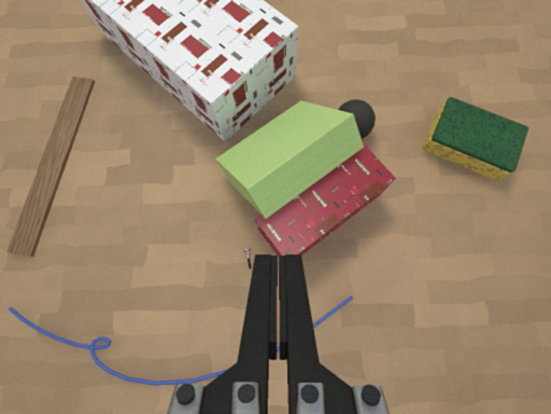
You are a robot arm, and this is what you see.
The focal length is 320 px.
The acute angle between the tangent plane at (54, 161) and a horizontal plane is 0 deg.
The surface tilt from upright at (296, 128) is 48 deg.
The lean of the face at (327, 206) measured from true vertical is 90 deg.
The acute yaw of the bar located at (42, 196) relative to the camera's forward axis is 12 deg.
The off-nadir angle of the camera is 16 deg.
